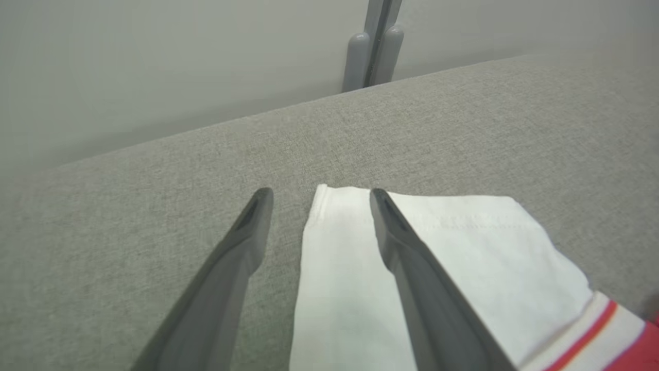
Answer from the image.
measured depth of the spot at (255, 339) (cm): 11.1
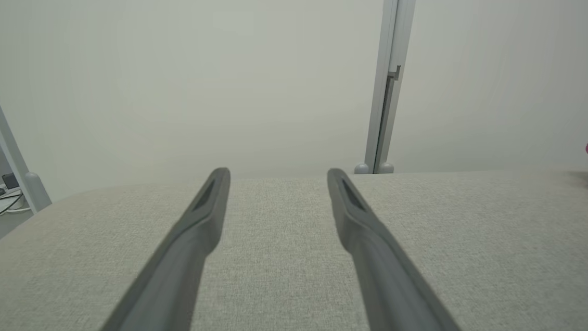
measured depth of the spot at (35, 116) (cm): 64.4
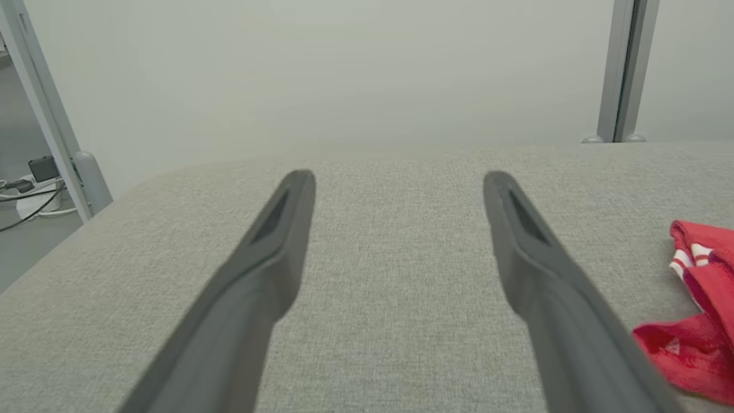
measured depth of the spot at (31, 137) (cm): 168.5
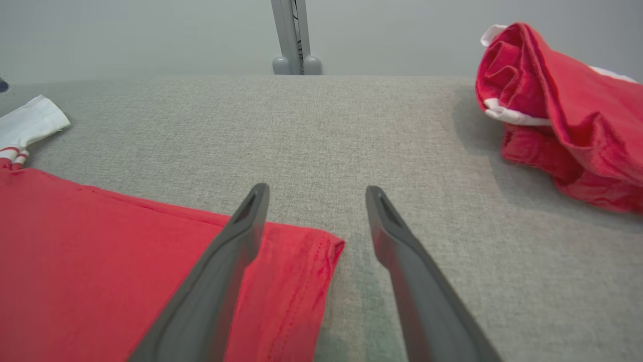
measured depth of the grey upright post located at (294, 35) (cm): 50.6
